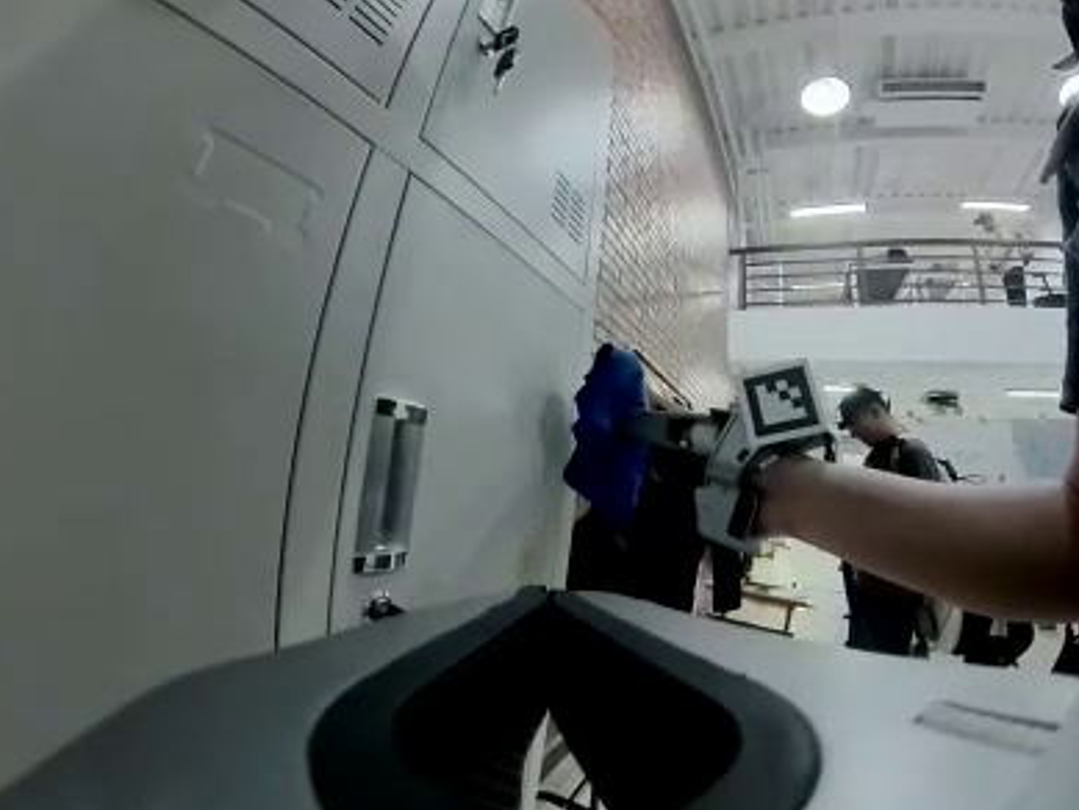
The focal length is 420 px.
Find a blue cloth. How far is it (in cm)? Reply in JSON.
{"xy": [606, 467], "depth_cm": 40.4}
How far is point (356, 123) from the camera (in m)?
0.211
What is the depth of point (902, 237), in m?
4.474
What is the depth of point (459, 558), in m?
0.296
